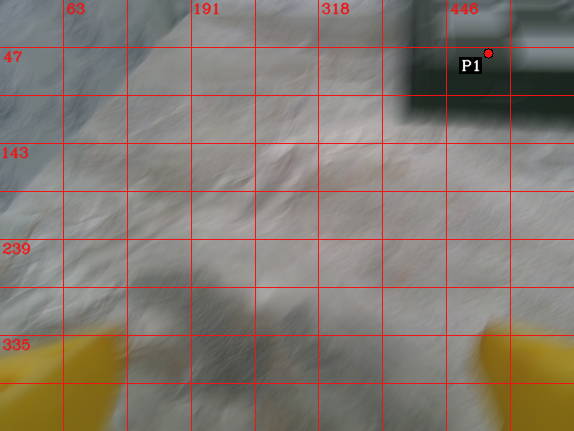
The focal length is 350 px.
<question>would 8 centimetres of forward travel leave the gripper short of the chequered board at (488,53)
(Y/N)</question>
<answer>Y</answer>
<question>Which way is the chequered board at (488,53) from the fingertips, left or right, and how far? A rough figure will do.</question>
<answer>right by 11 centimetres</answer>
